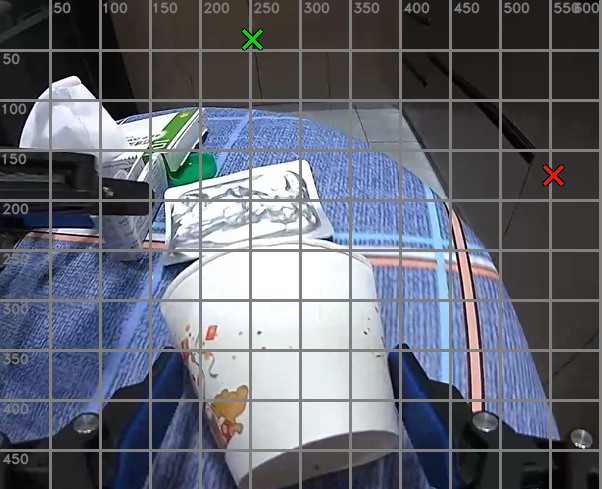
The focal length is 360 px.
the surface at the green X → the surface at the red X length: 1.29 metres
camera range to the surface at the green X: 1.34 metres
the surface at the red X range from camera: 0.52 metres
